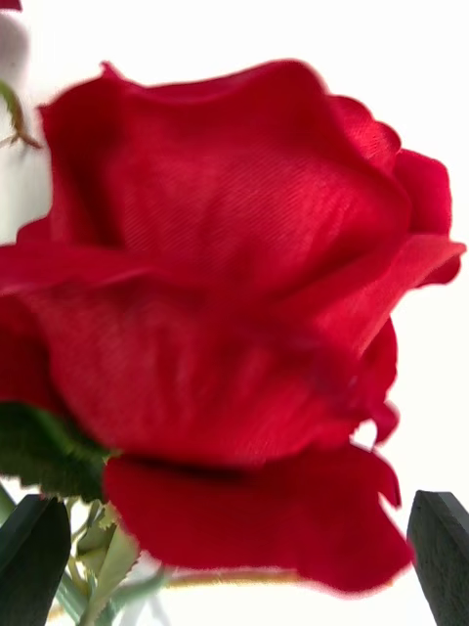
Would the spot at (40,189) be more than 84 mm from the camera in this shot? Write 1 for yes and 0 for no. 1
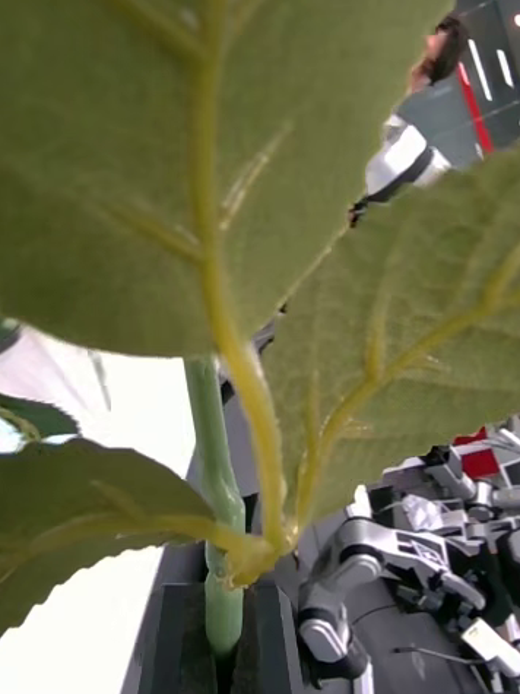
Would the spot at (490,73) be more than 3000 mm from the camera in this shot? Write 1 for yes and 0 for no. 1
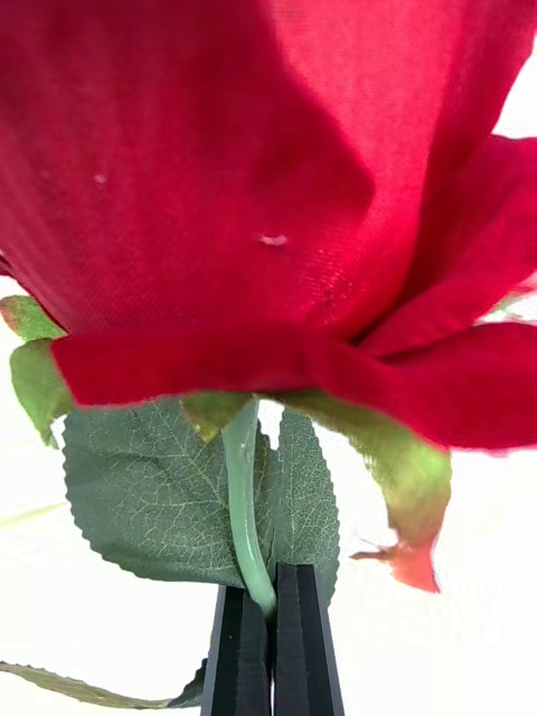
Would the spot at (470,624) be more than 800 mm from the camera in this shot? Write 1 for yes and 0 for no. 0
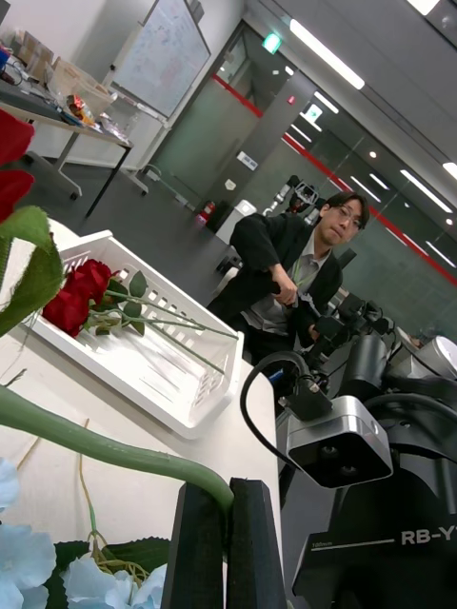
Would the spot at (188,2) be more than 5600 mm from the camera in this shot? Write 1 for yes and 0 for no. 0
